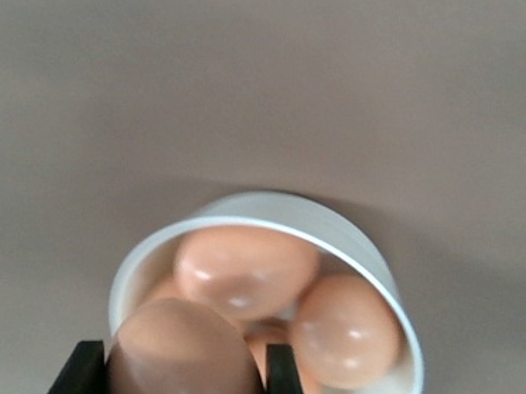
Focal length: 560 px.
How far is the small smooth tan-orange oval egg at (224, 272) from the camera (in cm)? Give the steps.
Actual size ≈ 5.2 cm
Endpoints: (175, 272), (315, 272)
Size in pixels = 315 - 175 = 140 px
Depth = focal length × actual size / size in pixels = 560 × 5.2 / 140 = 20.8 cm
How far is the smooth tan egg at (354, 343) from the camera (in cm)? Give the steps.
Actual size ≈ 4.1 cm
Endpoints: (305, 294), (384, 373)
Size in pixels = √((384 - 305)² + (373 - 294)²) = 112 px
Depth = focal length × actual size / size in pixels = 560 × 4.1 / 112 = 20.5 cm
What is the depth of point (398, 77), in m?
0.195
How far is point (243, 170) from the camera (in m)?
0.229
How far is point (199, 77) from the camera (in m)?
0.218
